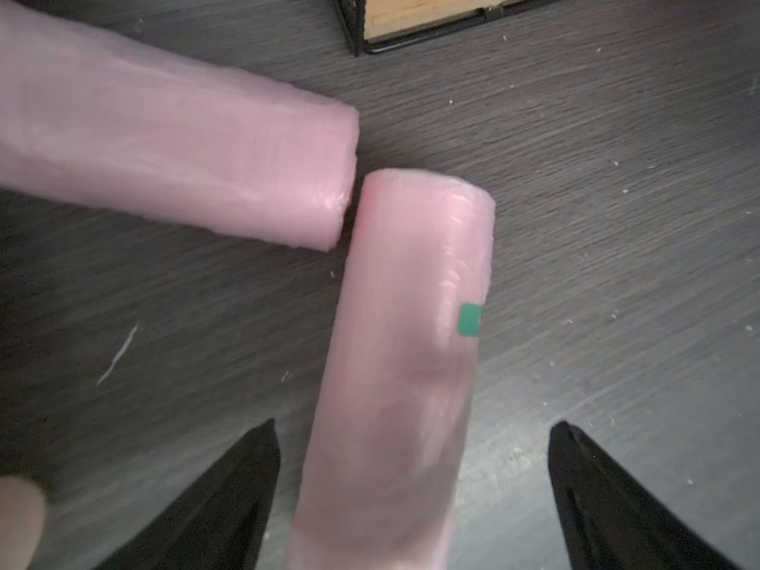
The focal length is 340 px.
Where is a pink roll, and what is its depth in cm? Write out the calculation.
Pixel: (57, 111)
Edge pixels: (101, 207), (142, 45)
Size in pixels = sqrt((142 - 101)^2 + (207 - 45)^2) = 167 px
True size: about 4.6 cm
Depth = focal length * true size / size in pixels = 340 * 4.6 / 167 = 9.4 cm
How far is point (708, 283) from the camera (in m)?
0.175
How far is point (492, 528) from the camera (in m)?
0.143
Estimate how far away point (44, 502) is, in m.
0.115
